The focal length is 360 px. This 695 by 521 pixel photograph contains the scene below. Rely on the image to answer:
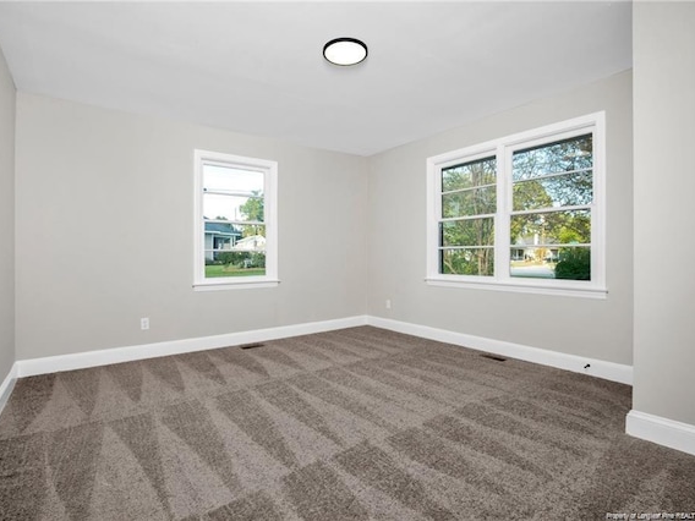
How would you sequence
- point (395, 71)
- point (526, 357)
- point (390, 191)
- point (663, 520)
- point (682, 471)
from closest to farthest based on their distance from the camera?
1. point (663, 520)
2. point (682, 471)
3. point (395, 71)
4. point (526, 357)
5. point (390, 191)

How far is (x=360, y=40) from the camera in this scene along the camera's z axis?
2572mm

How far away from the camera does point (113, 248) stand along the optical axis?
372cm

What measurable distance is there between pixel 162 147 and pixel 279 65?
6.08 feet

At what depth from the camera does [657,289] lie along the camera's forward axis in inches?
81.8

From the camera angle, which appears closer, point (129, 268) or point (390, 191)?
point (129, 268)

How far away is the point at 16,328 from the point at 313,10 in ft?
11.9

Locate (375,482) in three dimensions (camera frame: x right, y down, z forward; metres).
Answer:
(0.13, 1.05, 1.73)

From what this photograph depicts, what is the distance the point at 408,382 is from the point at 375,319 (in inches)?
94.9

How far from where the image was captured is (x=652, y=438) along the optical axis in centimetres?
210

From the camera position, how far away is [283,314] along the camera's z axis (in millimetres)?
4845

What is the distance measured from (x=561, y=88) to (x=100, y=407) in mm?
4628

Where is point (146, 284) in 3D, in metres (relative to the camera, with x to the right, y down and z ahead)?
(-2.16, 0.26, 3.89)

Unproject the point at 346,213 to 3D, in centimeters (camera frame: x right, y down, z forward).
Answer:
(-1, -71, 547)

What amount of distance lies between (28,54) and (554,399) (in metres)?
4.71

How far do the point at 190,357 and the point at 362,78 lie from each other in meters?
3.25

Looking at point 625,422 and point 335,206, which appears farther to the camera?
point 335,206

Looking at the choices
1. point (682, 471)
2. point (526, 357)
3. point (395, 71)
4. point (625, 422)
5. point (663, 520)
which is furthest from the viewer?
point (526, 357)

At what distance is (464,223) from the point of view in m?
4.42

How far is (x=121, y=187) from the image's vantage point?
3752 millimetres

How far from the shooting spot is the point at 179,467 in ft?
6.06

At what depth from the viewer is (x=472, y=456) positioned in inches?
76.7

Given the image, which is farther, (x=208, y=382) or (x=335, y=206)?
(x=335, y=206)
